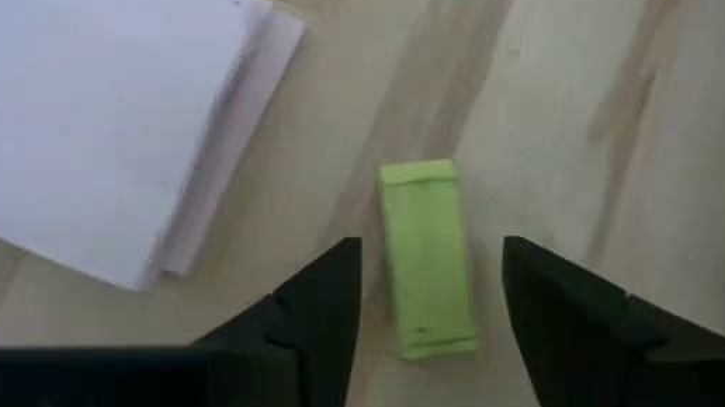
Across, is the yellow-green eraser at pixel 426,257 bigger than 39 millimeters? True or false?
False.
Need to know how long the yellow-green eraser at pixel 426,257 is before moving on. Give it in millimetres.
50
